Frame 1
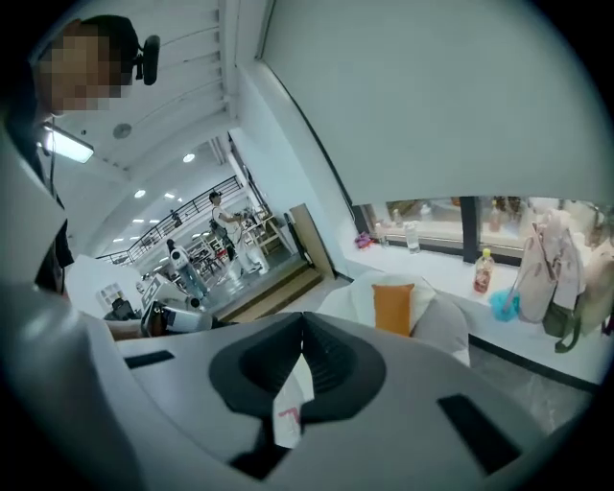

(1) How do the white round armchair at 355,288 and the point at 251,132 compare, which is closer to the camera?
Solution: the white round armchair at 355,288
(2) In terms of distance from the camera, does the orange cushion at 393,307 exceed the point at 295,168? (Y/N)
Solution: N
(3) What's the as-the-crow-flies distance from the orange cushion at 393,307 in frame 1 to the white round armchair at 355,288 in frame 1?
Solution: 0.28m
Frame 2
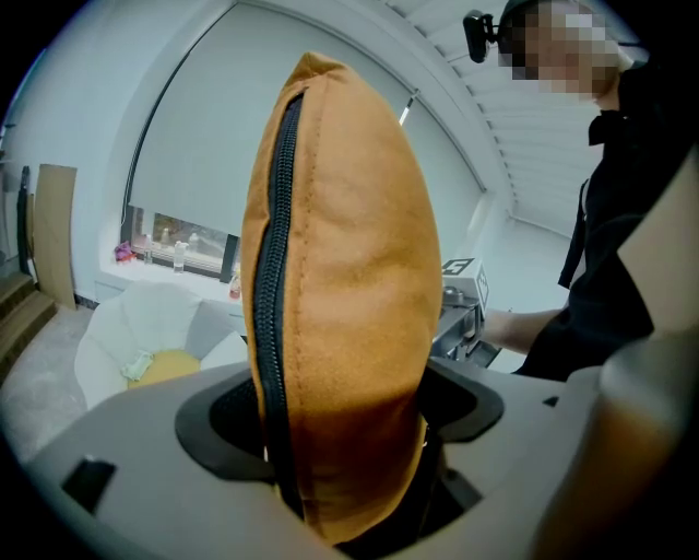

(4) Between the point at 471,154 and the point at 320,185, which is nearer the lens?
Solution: the point at 320,185
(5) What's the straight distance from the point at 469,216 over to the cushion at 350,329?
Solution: 2.62m
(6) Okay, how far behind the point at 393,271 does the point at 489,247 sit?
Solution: 1.98m
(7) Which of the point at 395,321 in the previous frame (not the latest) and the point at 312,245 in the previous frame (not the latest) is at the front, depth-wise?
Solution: the point at 395,321 in the previous frame (not the latest)
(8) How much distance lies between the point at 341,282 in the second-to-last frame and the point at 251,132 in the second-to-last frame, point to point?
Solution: 2.34m
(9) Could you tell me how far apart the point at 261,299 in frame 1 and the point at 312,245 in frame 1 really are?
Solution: 1.12m
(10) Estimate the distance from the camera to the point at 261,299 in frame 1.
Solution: 2.05m
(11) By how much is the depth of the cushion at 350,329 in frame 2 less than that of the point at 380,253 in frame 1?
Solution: 1.06m
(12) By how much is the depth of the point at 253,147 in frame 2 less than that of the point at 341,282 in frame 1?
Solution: 0.94m
